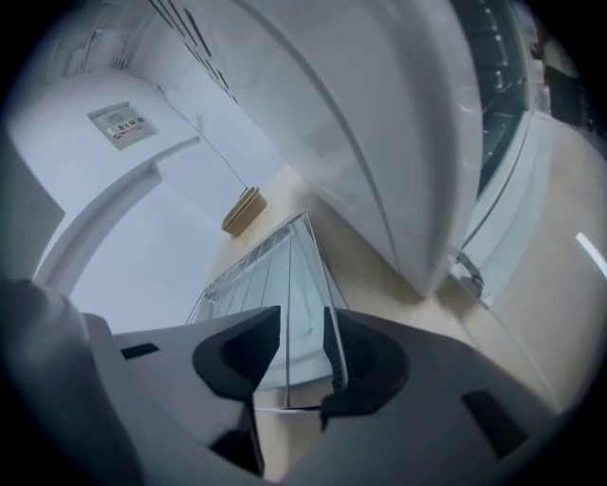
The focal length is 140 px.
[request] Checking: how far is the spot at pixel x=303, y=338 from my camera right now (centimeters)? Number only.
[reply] 12.6
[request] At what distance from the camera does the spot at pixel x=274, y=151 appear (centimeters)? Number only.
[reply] 131.1
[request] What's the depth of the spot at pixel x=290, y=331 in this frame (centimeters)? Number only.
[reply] 13.8
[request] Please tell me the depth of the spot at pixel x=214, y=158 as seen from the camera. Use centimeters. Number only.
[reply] 126.3
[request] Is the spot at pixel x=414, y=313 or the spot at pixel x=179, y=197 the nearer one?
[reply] spot at pixel x=414, y=313
